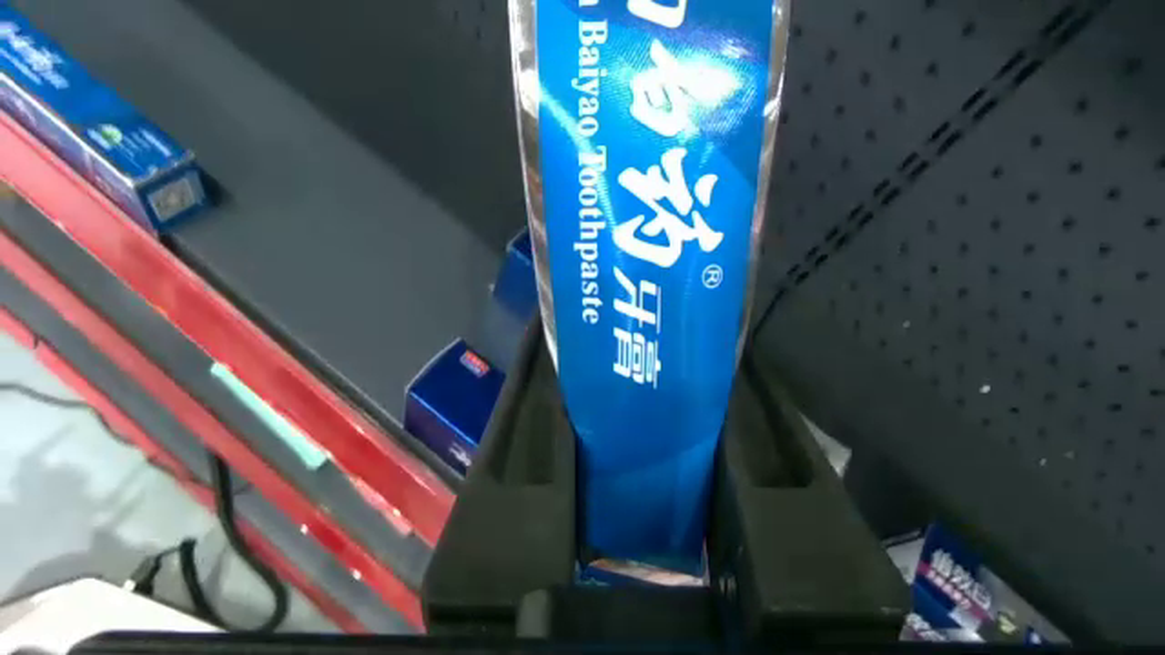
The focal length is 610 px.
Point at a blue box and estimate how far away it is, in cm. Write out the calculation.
Position in the image: (66, 108)
Edges: (61, 155), (112, 91)
Span in the image = √((112 - 61)² + (155 - 91)²) = 82 px
Actual span ≈ 4.3 cm
Depth = focal length · actual span / span in the image = 610 · 4.3 / 82 = 32.0 cm
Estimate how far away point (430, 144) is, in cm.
44.0
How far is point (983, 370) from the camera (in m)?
0.43
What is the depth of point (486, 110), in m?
0.48
